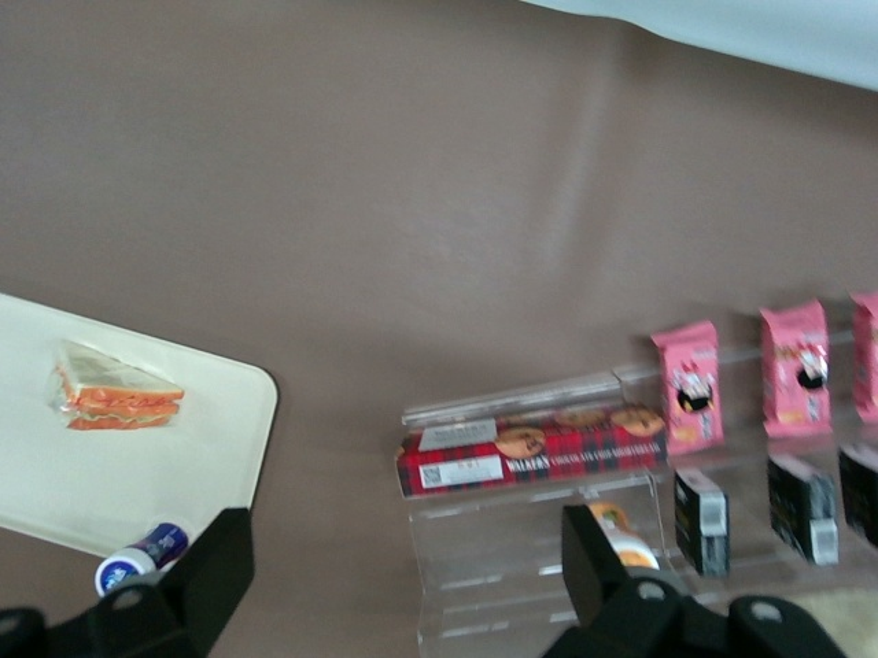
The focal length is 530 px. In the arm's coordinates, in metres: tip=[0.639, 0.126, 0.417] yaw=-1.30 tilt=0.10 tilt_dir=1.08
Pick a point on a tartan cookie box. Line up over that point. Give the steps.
Tartan cookie box: pixel (568, 442)
Going straight down, the gripper lands at: (467, 355)
Gap right in the image ≈ 0.092 m
Gap up in the image ≈ -0.066 m
Image right, in the arm's axes = (cos(yaw), sin(yaw)) = (cos(-1.30), sin(-1.30)) = (0.267, -0.964)
Image up, in the arm's axes = (-sin(yaw), cos(yaw)) = (0.964, 0.267)
Move = gap right × image right + gap up × image up = 0.092 × (0.267, -0.964) + (-0.066) × (0.964, 0.267) = (-0.039, -0.106) m
Goal = tip + move = (0.639, 0.126) + (-0.039, -0.106) = (0.600, 0.020) m
Length of the move = √((-0.039)² + (-0.106)²) = 0.113 m
Lined up to begin with (within 0.02 m)? 0.113 ≥ 0.02, so no
